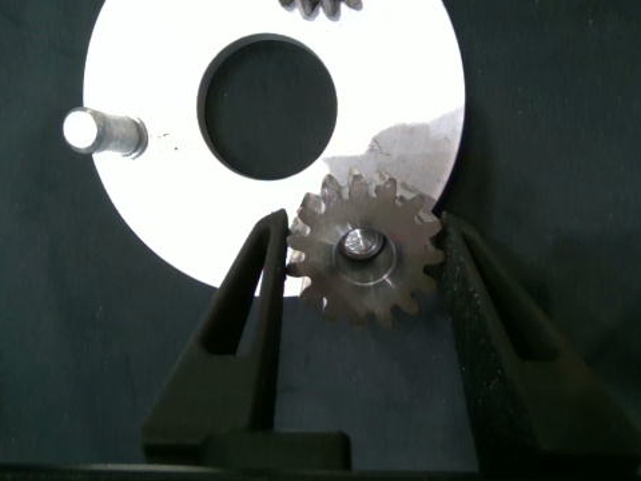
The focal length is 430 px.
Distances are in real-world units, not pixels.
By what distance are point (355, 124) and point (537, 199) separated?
0.07 meters

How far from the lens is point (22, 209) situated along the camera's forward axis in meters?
0.17

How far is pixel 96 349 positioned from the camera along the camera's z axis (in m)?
0.18

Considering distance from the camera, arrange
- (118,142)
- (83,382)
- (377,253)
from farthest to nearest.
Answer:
1. (83,382)
2. (118,142)
3. (377,253)

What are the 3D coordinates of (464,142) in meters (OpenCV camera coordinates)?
(0.051, -0.035, 0.154)

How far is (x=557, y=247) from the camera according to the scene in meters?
0.16

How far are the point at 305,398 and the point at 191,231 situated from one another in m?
0.08

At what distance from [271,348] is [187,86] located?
0.362 ft

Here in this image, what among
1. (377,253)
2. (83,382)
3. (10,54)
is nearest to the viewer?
(377,253)

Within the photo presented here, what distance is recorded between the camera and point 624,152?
0.15 m

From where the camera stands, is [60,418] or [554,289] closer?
[554,289]

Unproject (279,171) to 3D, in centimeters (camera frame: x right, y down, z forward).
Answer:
(-1.5, -2.5, 16.0)

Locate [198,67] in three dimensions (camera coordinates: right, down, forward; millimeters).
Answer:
(-43, -61, 153)

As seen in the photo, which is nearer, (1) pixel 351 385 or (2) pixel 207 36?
(2) pixel 207 36

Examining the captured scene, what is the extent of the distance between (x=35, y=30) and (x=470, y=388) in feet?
0.63

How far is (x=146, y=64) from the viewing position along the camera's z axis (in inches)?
6.07

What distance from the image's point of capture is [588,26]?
0.14 metres

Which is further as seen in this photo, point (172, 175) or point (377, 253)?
point (172, 175)

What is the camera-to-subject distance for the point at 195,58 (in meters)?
0.15

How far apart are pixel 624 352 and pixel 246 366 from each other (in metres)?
0.16

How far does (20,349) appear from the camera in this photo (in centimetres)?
18.6

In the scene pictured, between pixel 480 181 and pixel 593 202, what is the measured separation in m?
0.04

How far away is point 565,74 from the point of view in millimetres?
148
